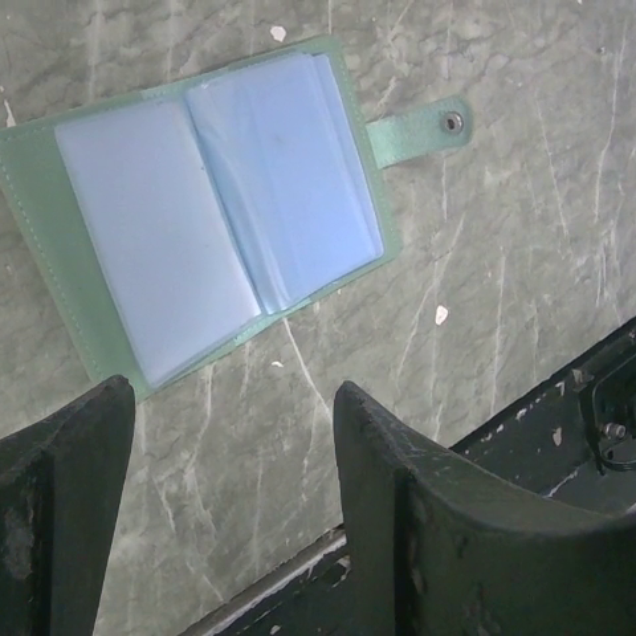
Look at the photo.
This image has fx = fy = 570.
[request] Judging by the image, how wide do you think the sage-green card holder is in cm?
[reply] 10.2
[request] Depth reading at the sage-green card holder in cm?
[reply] 21.1
